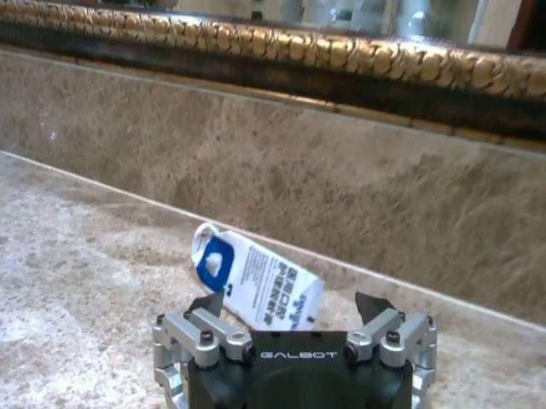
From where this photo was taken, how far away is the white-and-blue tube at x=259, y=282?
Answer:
The white-and-blue tube at x=259, y=282 sits 23.0 centimetres from the camera.
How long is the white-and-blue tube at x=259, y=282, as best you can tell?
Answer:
The estimate for the length of the white-and-blue tube at x=259, y=282 is 13.0 centimetres.
